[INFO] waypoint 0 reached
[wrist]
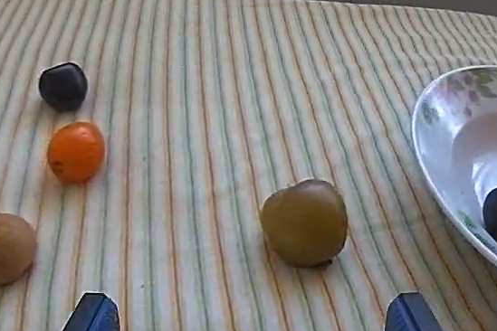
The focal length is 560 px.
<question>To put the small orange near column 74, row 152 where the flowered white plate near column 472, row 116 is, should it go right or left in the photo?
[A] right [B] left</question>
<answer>[A] right</answer>
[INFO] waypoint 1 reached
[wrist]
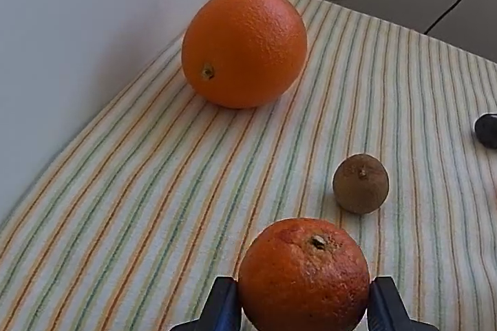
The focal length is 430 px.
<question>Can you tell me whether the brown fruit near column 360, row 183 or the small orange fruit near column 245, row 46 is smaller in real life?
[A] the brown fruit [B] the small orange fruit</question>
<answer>[A] the brown fruit</answer>
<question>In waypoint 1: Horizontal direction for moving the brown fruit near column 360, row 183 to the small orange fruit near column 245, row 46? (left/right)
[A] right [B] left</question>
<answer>[B] left</answer>
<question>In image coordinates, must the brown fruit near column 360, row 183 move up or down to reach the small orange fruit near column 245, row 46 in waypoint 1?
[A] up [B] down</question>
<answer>[A] up</answer>
